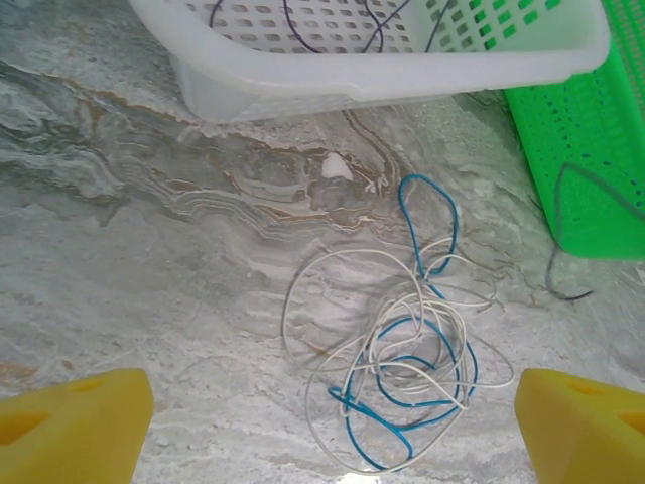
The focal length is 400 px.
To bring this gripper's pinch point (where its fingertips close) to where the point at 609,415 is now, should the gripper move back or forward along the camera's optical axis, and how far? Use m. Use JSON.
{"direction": "back", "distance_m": 0.026}

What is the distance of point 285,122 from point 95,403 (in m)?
0.197

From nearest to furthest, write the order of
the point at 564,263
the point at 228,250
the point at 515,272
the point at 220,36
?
the point at 220,36
the point at 228,250
the point at 515,272
the point at 564,263

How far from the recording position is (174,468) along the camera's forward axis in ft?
0.576

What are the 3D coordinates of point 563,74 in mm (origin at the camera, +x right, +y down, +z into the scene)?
(121, -86, 199)

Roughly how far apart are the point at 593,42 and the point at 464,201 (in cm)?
12.1

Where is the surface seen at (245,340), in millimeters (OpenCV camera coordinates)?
(-42, 50, 202)

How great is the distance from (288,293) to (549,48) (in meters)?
0.217

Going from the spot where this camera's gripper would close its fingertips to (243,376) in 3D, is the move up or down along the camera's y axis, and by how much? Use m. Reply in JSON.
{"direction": "down", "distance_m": 0.032}

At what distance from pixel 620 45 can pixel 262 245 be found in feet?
1.544

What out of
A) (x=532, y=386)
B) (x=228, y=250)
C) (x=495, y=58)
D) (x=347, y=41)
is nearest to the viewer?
(x=532, y=386)

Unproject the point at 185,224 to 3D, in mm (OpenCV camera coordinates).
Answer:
(-72, -9, 201)

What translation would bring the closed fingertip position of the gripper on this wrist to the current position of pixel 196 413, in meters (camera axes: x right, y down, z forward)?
(-0.063, 0.045, 0.091)

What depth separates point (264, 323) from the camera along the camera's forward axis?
20.8 cm

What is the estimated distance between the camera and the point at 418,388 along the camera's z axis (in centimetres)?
24.4

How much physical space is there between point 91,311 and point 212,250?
6.0 cm

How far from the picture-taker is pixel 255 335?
0.205 meters

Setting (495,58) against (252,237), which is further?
(252,237)

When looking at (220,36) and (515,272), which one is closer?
(220,36)

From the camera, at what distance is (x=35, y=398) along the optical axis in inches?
2.93

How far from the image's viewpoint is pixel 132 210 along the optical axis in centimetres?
19.0

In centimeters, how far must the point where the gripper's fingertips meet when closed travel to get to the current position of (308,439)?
13.2

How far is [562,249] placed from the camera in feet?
1.114

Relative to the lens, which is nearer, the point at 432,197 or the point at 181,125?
the point at 181,125

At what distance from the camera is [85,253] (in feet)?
0.581

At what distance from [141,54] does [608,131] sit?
0.958ft

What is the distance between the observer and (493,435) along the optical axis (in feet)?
0.863
